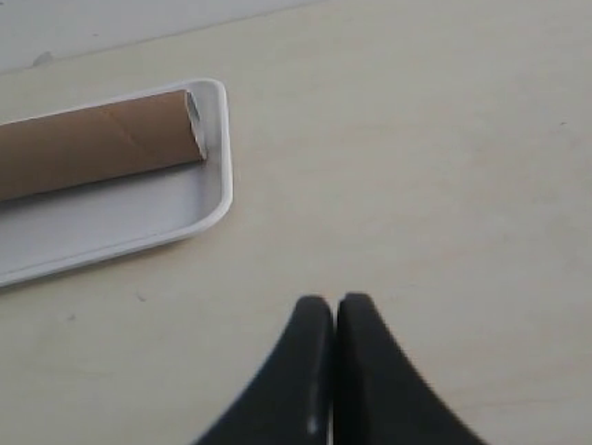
Q: Judge whether the surface at x=208, y=22 lies more than 500 mm away from the camera. Yes or no?
A: yes
Q: What's the as-the-crow-flies distance from the surface at x=514, y=55 to the surface at x=511, y=139?
A: Looks like 115 mm.
Q: depth of the surface at x=293, y=295
A: Maybe 379 mm.
